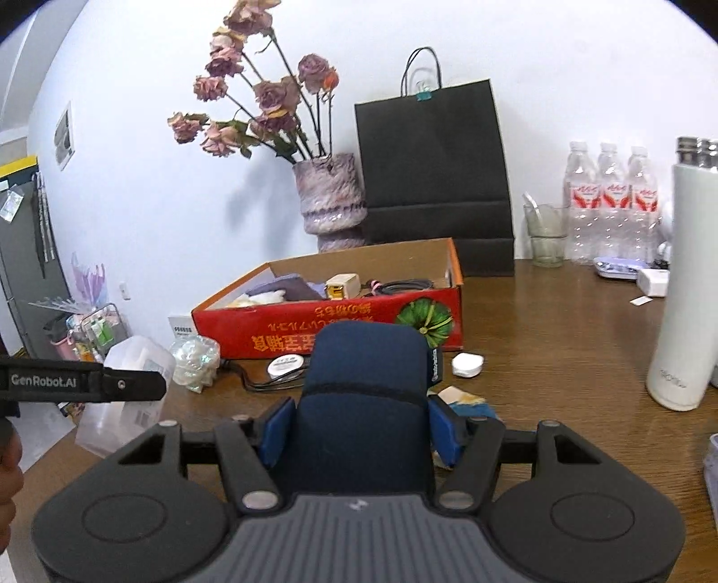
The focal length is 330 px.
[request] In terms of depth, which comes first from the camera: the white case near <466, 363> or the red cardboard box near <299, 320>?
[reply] The white case.
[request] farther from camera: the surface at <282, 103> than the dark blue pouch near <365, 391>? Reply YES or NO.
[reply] YES.
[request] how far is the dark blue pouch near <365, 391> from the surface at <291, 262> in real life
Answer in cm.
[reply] Approximately 48.5 centimeters.
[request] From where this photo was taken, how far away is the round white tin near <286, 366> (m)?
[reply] Approximately 0.355 meters.
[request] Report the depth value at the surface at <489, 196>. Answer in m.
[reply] Approximately 0.471 meters.
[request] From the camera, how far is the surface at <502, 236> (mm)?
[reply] Approximately 489 millimeters.
